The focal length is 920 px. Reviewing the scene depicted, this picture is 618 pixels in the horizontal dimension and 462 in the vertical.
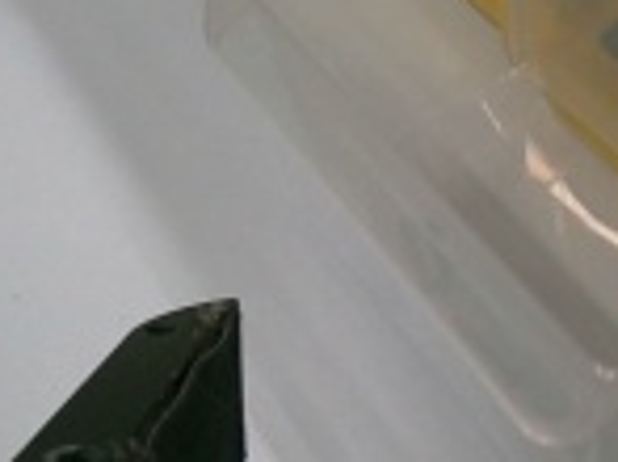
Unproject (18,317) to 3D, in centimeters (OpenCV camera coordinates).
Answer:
(-8.8, 2.7, 29.4)

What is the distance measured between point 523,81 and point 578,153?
3.2cm

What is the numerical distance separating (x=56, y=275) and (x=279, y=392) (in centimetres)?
8.7

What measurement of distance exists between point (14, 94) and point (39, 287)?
0.085 m

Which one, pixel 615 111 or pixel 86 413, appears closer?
pixel 86 413

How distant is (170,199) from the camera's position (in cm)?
30.5

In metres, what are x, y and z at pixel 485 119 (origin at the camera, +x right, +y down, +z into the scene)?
(0.057, -0.035, 0.290)

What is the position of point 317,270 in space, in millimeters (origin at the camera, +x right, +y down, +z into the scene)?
(3, 12, 276)

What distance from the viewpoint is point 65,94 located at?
0.341 metres

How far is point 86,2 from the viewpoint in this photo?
36.4 centimetres

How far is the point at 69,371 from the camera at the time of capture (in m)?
0.280

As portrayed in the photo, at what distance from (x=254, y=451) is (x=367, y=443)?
32 mm

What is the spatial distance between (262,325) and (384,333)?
37mm

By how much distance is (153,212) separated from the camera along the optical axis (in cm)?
30.3

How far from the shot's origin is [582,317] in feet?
0.808

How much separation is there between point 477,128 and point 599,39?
67 mm

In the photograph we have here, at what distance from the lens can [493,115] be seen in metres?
0.289

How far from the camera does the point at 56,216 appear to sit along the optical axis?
0.313 metres

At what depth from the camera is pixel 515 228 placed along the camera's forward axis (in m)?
0.266
